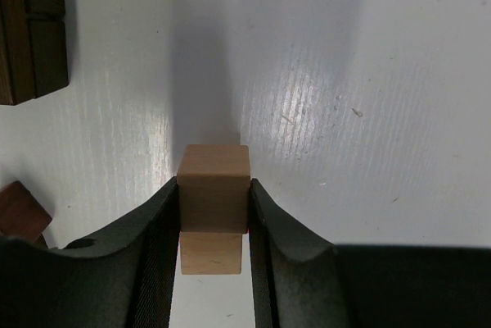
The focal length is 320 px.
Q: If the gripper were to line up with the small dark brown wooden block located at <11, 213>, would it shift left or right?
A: Left
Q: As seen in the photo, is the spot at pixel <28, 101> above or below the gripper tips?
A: Above
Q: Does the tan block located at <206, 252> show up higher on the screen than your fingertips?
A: No
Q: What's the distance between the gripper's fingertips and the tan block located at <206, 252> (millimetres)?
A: About 33 mm
